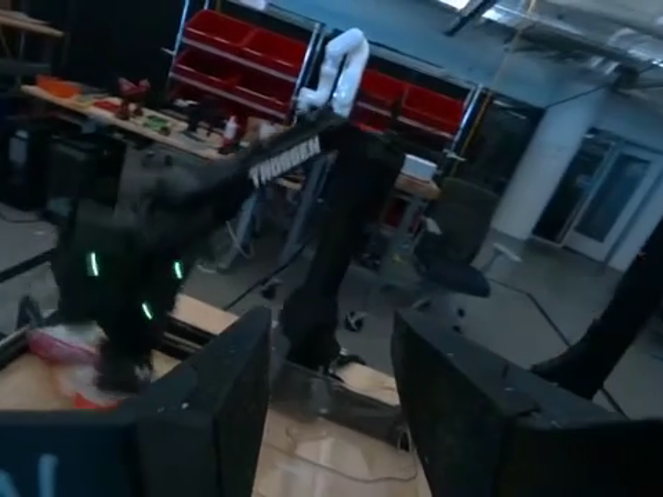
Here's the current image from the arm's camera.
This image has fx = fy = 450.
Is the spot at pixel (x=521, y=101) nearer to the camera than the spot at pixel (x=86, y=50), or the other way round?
The spot at pixel (x=86, y=50)
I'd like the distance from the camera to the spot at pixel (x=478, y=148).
Roughly 17.5 feet
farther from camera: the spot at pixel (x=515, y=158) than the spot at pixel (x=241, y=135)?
Yes
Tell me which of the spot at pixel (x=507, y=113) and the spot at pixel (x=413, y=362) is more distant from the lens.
The spot at pixel (x=507, y=113)
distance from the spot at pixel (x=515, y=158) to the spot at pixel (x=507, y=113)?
Roughly 1.7 feet
